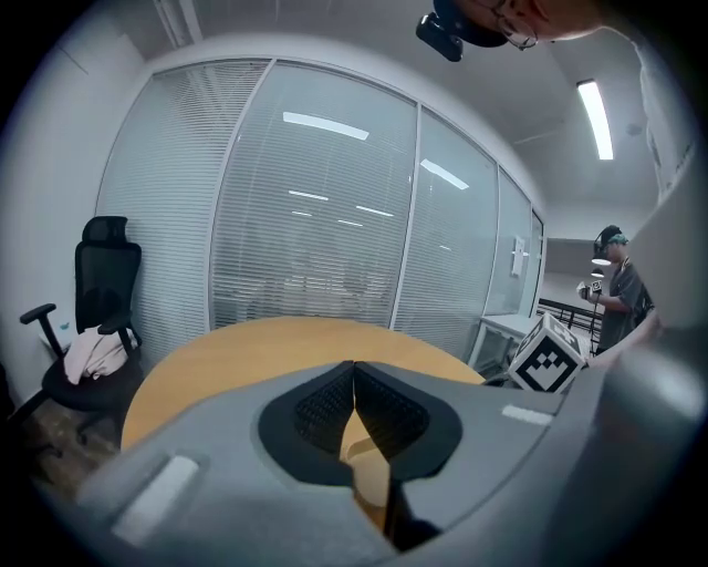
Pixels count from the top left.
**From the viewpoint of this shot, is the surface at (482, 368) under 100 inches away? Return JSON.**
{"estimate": true}

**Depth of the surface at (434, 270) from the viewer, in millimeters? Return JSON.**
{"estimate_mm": 1125}

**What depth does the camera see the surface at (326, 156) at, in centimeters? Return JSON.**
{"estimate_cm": 80.2}

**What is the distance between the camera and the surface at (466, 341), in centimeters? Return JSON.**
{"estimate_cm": 140.3}

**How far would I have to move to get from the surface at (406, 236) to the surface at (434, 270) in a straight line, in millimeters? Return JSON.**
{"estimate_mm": 339}

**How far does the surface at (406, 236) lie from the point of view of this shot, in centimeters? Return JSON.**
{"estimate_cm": 101.3}

